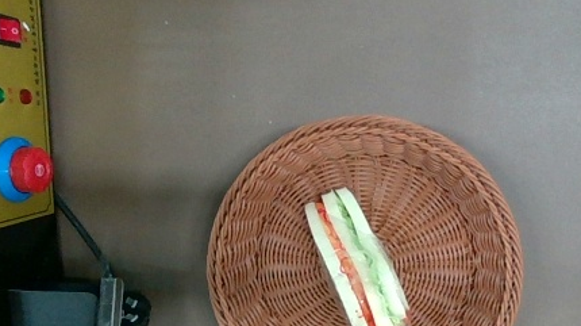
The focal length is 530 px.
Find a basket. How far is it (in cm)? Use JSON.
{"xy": [465, 290], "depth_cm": 52.8}
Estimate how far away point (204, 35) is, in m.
0.507
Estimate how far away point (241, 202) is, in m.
0.483
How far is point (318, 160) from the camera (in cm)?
50.0
